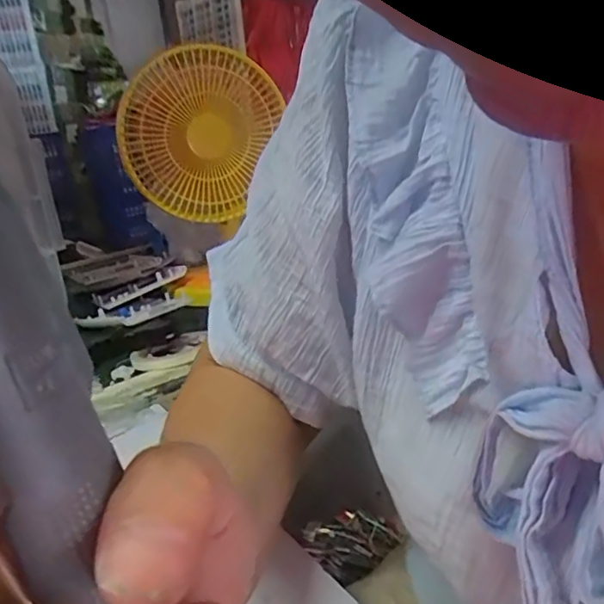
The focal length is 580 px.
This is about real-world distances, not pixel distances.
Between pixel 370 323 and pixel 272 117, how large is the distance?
554 mm

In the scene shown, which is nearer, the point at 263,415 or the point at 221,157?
the point at 263,415

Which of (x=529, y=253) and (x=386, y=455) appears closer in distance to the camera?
(x=529, y=253)

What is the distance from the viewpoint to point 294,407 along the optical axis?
351 millimetres

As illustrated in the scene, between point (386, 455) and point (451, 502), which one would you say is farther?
point (386, 455)

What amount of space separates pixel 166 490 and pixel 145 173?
69.0 cm

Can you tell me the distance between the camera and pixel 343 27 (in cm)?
25.8

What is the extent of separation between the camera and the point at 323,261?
0.912 feet

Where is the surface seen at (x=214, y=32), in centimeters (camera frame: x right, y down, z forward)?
(-29.8, -91.9, 198.5)

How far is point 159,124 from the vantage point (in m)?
0.714

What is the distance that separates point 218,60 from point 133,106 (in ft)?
0.389

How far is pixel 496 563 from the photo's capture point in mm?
240

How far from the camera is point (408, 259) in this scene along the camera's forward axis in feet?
0.776

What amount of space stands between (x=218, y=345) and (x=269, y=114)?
0.485m

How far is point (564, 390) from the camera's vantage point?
0.628ft

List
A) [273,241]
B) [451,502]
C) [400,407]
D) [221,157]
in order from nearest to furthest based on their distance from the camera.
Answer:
1. [451,502]
2. [400,407]
3. [273,241]
4. [221,157]

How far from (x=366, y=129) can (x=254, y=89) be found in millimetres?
547

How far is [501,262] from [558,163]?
0.122ft

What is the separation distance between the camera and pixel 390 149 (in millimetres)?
241

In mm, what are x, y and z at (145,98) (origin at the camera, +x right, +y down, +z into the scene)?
(-186, -242, 692)

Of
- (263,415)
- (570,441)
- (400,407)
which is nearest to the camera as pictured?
(570,441)

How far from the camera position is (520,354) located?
0.200 m

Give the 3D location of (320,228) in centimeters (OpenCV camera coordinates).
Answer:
(0.9, -3.5, 27.5)
